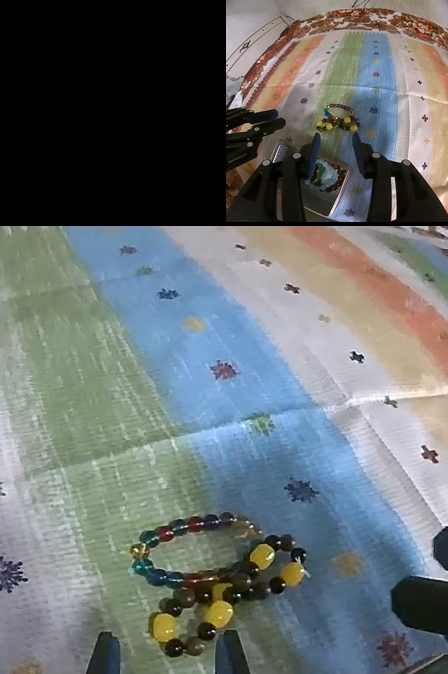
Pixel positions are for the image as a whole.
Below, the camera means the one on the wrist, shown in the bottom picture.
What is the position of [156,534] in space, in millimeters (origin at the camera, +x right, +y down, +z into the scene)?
(-38, 48, 253)

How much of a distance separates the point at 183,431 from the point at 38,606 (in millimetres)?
150

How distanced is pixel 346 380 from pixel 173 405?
16.0 cm

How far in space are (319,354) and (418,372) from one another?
11.8 centimetres

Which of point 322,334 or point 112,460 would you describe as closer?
point 112,460

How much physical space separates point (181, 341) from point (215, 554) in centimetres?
19.3

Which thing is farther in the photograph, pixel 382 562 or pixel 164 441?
pixel 164 441

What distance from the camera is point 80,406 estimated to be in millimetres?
304

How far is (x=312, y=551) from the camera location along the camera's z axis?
0.878 feet

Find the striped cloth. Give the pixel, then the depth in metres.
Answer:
(84, 381), 0.320 metres

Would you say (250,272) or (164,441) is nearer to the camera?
(164,441)

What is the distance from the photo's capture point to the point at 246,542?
0.264 m

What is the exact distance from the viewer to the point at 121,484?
0.270m

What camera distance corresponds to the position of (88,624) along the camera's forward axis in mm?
209

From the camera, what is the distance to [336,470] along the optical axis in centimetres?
31.5

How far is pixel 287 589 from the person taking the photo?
248 mm

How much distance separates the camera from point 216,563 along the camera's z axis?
251mm

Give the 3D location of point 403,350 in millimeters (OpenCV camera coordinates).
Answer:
(193, -112, 456)
